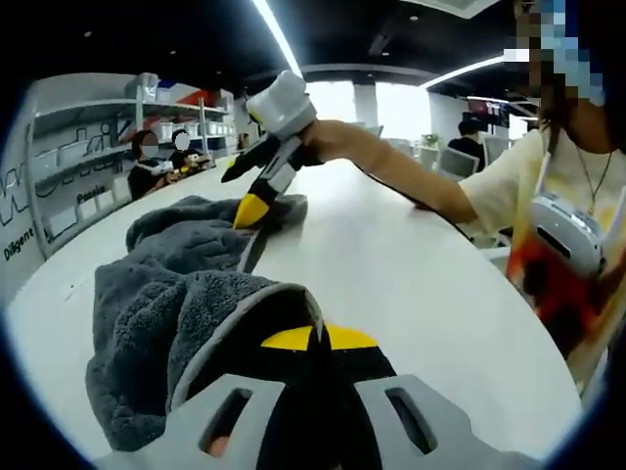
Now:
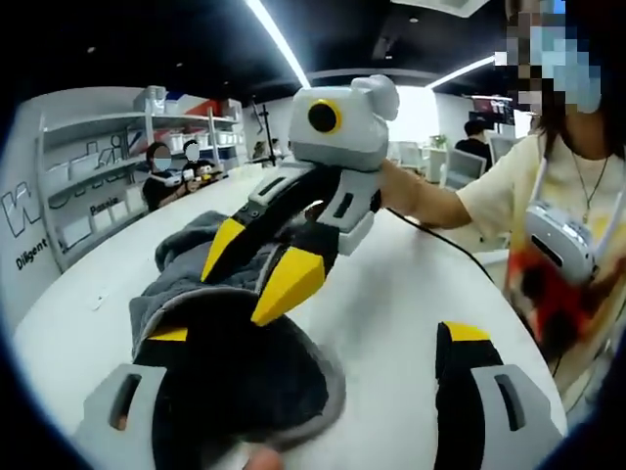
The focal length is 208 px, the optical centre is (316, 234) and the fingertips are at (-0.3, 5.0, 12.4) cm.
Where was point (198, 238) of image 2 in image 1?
[171, 218]
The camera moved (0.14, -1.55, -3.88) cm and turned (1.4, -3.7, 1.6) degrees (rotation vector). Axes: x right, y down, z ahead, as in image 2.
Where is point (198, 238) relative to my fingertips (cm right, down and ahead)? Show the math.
Match in image 1: (171, 218)
Lens distortion: too large to triangulate
Depth ≈ 25.9 cm
Right of the camera ≈ -16.7 cm
Down from the camera ≈ 0.5 cm
From the fingertips = (right, down, depth) − fingertips = (-16.7, 0.5, 25.9) − (-0.3, 5.0, 12.4) = (-16.4, -4.5, 13.5) cm
Would closing now pinch that exact spot? no
